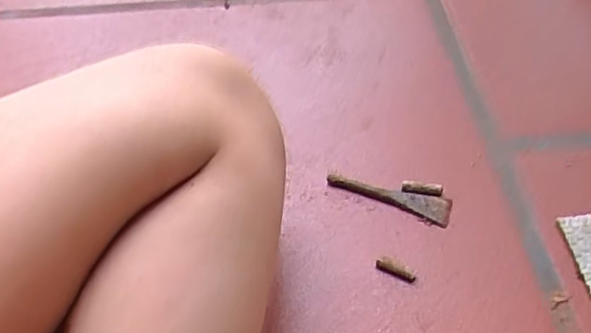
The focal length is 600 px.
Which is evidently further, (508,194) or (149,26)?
(149,26)

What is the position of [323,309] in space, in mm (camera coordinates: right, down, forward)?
(20, 102, 427)

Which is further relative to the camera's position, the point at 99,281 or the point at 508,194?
the point at 508,194

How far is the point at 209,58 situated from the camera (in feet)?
1.25

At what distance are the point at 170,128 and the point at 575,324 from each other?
1.026ft

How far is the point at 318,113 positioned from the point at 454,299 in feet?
0.72

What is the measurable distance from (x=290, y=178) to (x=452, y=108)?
0.17 m

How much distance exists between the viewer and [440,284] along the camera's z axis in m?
0.44

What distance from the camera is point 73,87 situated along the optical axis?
1.122 ft

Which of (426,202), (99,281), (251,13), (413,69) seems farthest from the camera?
(251,13)

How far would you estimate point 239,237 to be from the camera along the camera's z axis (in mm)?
325

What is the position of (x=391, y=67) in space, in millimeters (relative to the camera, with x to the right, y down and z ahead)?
(100, -103, 624)

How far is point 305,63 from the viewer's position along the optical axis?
0.62 meters

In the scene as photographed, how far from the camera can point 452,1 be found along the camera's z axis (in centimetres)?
71.7

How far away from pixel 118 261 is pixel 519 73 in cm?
62.2

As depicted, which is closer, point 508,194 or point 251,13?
point 508,194

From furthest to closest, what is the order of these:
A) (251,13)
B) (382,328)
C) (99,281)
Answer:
(251,13) → (382,328) → (99,281)

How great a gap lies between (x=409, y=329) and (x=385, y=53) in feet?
1.07

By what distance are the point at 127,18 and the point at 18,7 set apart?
120 millimetres

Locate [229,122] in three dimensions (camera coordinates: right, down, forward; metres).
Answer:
(-0.038, -0.025, 0.344)

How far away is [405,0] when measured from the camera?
734mm

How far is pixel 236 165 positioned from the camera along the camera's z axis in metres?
0.34

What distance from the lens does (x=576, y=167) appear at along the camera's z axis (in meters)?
0.53
